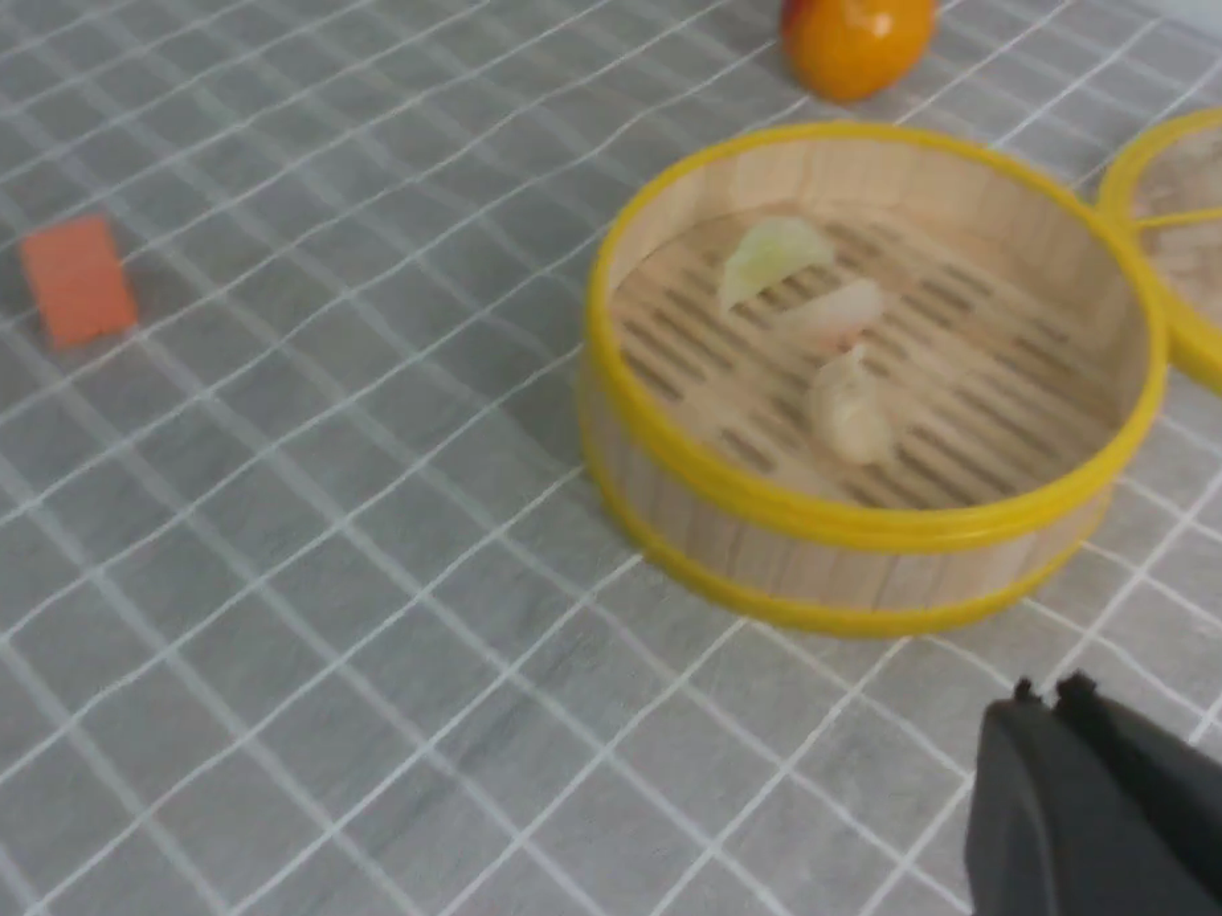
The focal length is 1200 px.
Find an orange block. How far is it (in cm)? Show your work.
Pixel: (73, 269)
Edge pixels: (59, 225), (96, 336)
Apparent size = sqrt((96 - 59)^2 + (336 - 225)^2) = 117 px
Real size ≈ 5.1 cm
Distance = focal length * real size / apparent size = 1200 * 5.1 / 117 = 52.3 cm
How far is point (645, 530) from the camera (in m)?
0.458
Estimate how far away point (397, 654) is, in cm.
44.3
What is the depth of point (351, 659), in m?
0.441
